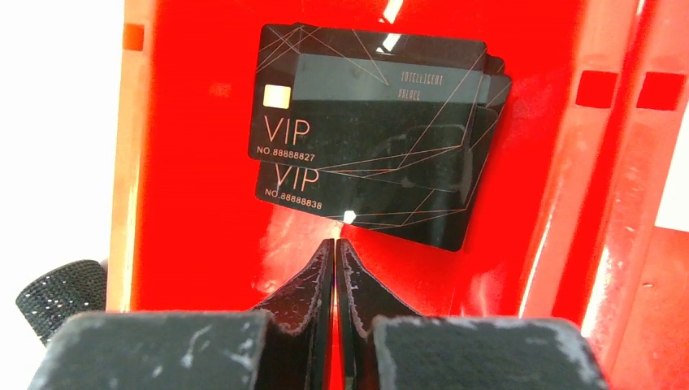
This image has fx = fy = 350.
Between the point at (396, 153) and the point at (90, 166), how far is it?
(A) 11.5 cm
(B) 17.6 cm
B

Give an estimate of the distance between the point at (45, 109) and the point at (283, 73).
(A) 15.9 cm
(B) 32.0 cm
A

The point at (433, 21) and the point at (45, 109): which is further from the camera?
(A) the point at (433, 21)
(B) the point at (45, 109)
B

